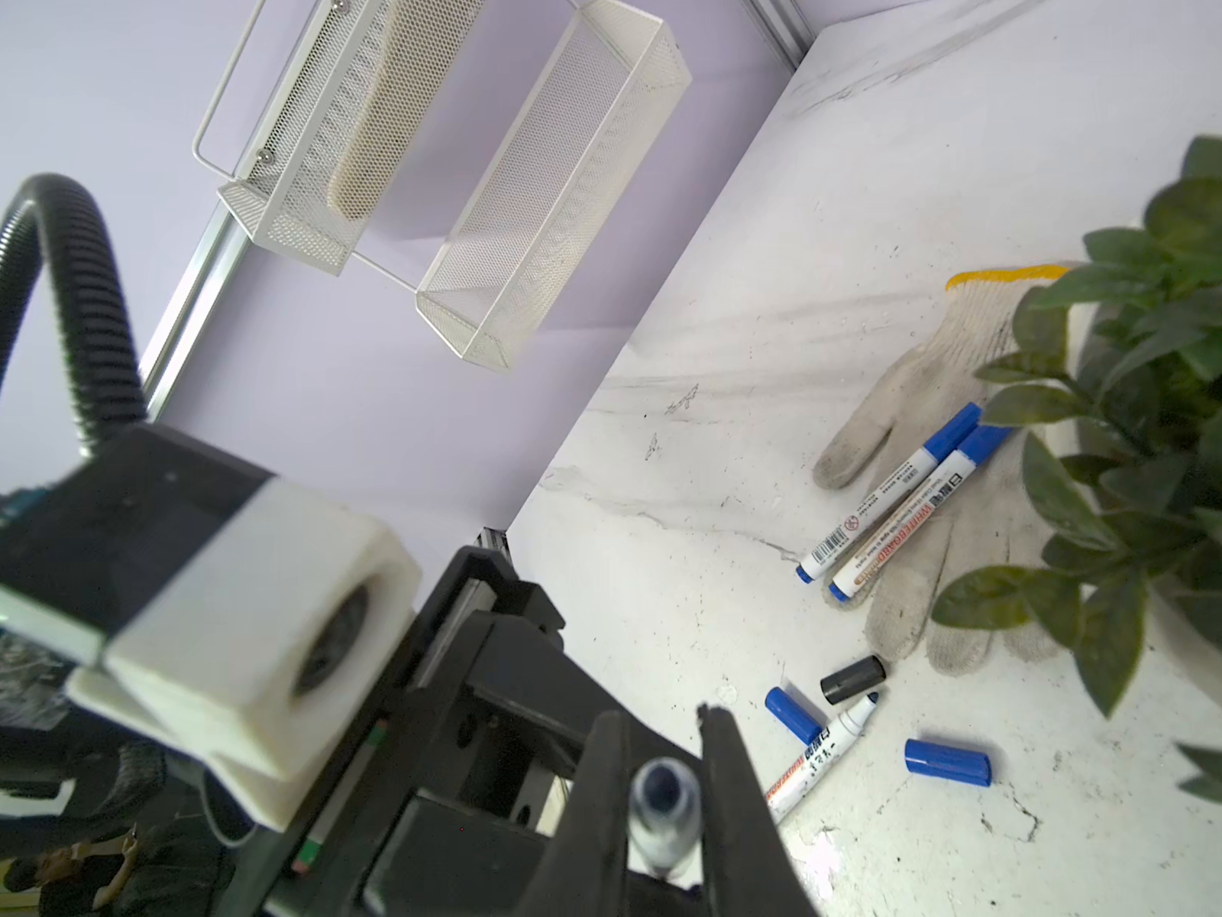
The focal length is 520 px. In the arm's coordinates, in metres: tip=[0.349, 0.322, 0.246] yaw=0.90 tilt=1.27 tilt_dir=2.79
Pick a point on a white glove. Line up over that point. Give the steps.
White glove: pixel (959, 509)
Going straight down, the gripper lands at: (1019, 816)
Error right in the picture ≈ 0.025 m (as if seen from straight overhead; perspective puts the point's pixel left of the landing spot)
Error up in the picture ≈ 0.128 m
Picture right, in the arm's axes = (cos(yaw), sin(yaw)) = (cos(0.90), sin(0.90)) = (0.622, 0.783)
Picture up, in the arm's axes = (-sin(yaw), cos(yaw)) = (-0.783, 0.622)
Move = error right × picture right + error up × picture up = 0.025 × (0.622, 0.783) + 0.128 × (-0.783, 0.622) = (-0.085, 0.099) m
Goal = tip + move = (0.349, 0.322) + (-0.085, 0.099) = (0.264, 0.421) m
Distance to move = √((-0.085)² + 0.099²) = 0.130 m
Lined up to begin with (within 0.02 m)? 0.130 ≥ 0.02, so no
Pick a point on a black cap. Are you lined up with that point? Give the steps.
Black cap: pixel (854, 678)
Going straight down, the gripper lands at: (1019, 816)
Error right in the picture ≈ -0.055 m
Error up in the picture ≈ 0.061 m
Picture right, in the arm's axes = (cos(yaw), sin(yaw)) = (cos(0.90), sin(0.90)) = (0.622, 0.783)
Picture up, in the arm's axes = (-sin(yaw), cos(yaw)) = (-0.783, 0.622)
Move = error right × picture right + error up × picture up = -0.055 × (0.622, 0.783) + 0.061 × (-0.783, 0.622) = (-0.082, -0.005) m
Goal = tip + move = (0.349, 0.322) + (-0.082, -0.005) = (0.267, 0.317) m
Distance to move = √((-0.082)² + (-0.005)²) = 0.082 m
Lined up (within 0.02 m)? 0.082 ≥ 0.02, so no
